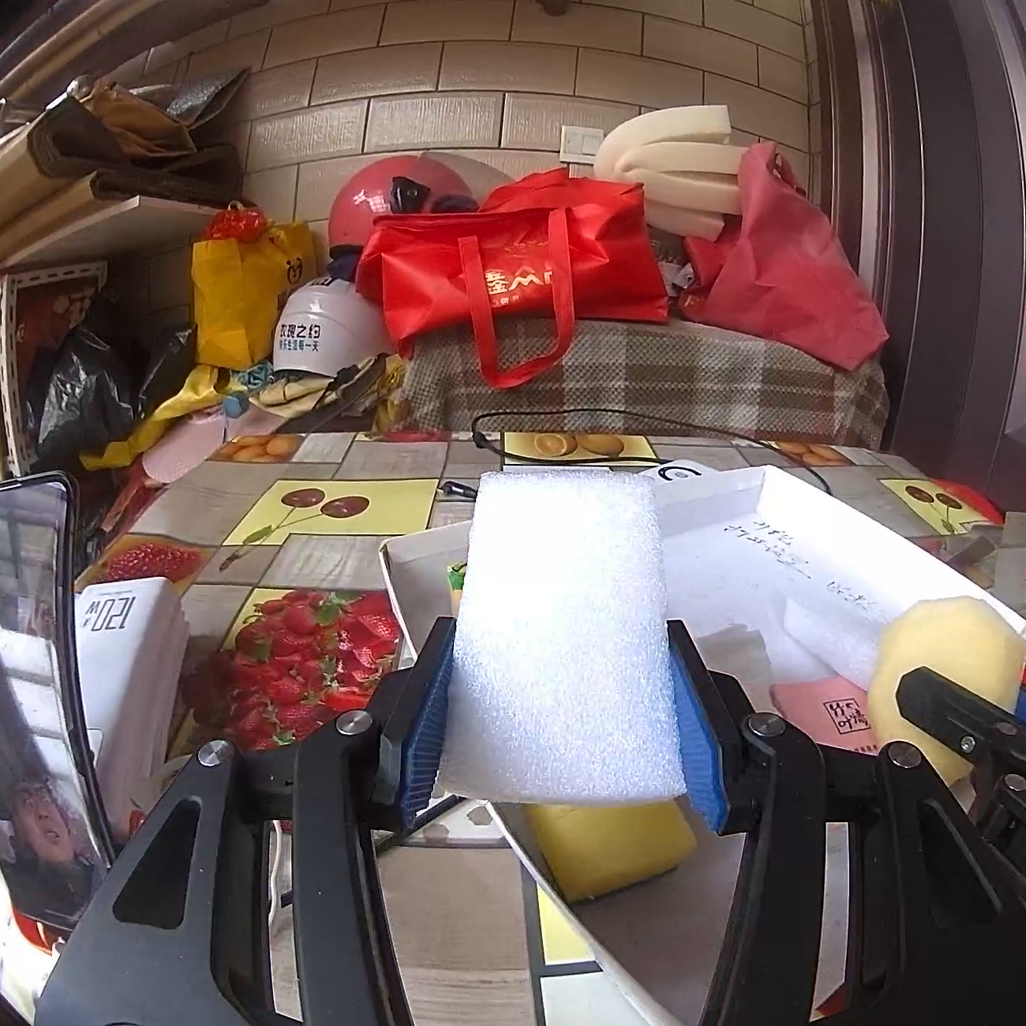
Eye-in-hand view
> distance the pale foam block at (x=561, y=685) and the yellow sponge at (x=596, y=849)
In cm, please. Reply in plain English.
Straight-line distance, the pale foam block at (x=561, y=685) to the yellow sponge at (x=596, y=849): 6.2 cm.
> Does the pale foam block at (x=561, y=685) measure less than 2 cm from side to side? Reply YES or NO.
NO.
